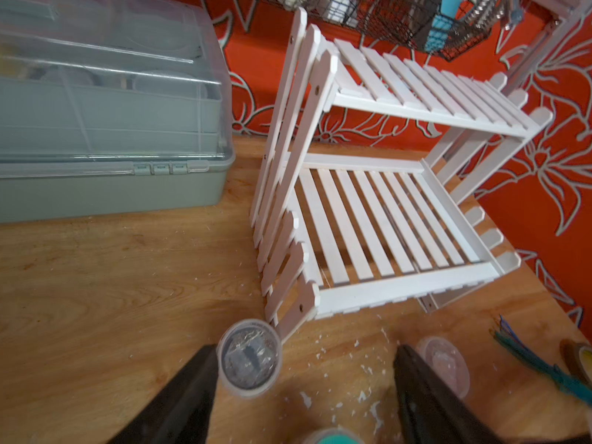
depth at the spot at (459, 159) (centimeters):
37.5
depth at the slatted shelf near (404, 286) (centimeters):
26.8
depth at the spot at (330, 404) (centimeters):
31.5
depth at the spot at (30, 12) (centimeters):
23.8
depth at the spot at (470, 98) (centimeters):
27.1
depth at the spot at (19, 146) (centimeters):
25.3
